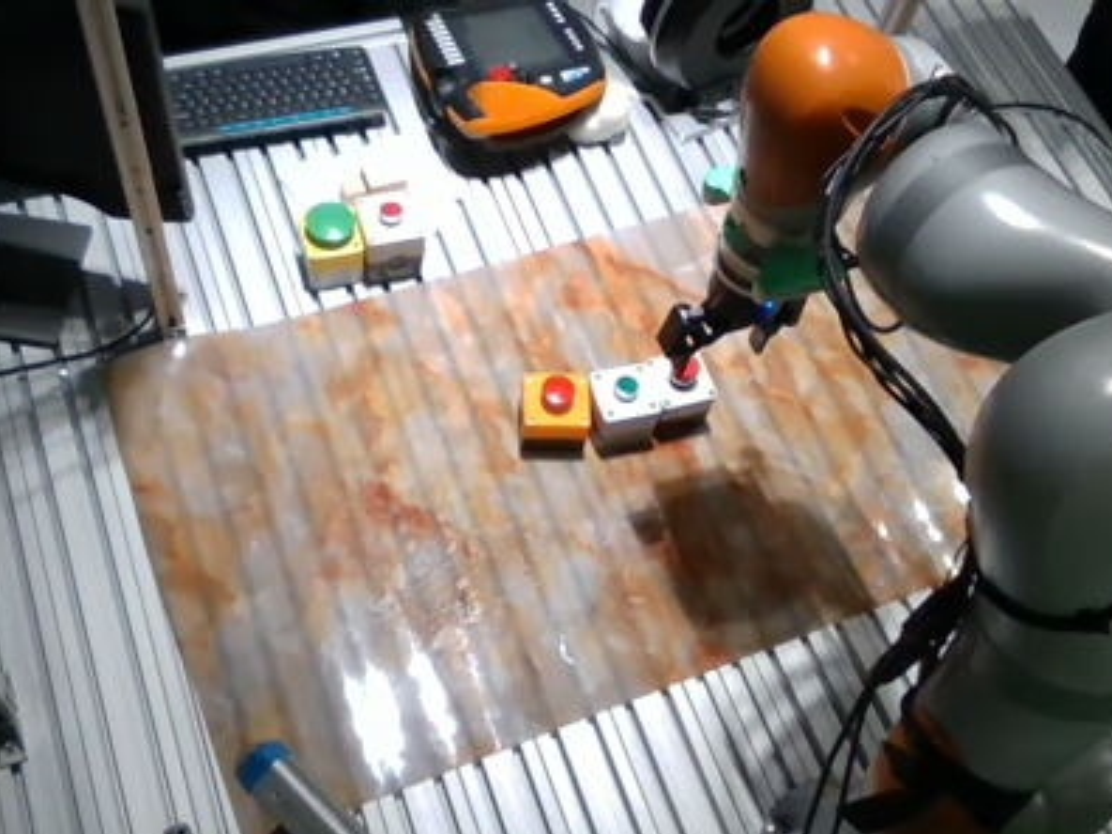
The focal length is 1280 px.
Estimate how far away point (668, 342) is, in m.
1.274
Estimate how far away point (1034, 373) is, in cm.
72.9
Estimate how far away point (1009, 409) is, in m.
0.731
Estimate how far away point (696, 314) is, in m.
1.237
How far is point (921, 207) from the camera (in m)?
0.852
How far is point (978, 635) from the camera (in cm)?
88.5
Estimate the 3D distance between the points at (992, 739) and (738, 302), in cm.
48.6
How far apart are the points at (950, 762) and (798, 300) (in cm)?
52.1
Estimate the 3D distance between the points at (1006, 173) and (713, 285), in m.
0.412
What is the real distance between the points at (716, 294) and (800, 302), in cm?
10.5
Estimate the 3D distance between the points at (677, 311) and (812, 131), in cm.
29.9
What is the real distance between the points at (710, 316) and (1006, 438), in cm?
54.1
